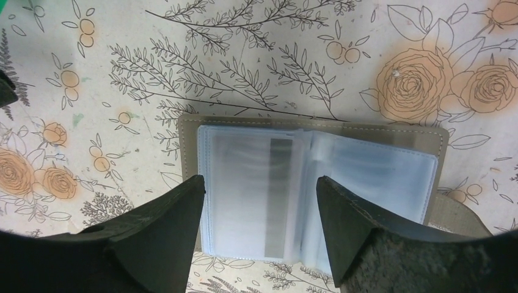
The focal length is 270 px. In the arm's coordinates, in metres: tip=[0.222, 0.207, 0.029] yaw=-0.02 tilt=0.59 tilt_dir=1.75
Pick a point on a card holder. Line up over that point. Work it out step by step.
Card holder: pixel (366, 177)
Going straight down, the gripper lands at: (263, 173)
Offset right in the image ≈ 0.061 m
Offset up in the image ≈ 0.000 m
Image right, in the arm's axes = (cos(yaw), sin(yaw)) = (cos(-0.02), sin(-0.02)) = (1.000, -0.020)
Image up, in the arm's axes = (-sin(yaw), cos(yaw)) = (0.020, 1.000)
Move = offset right × image right + offset up × image up = 0.061 × (1.000, -0.020) + 0.000 × (0.020, 1.000) = (0.061, -0.001) m
New position = tip + move = (0.222, 0.207) + (0.061, -0.001) = (0.283, 0.206) m
Distance to move = √(0.061² + (-0.001)²) = 0.061 m
Lined up to begin with (within 0.02 m)? 0.061 ≥ 0.02, so no
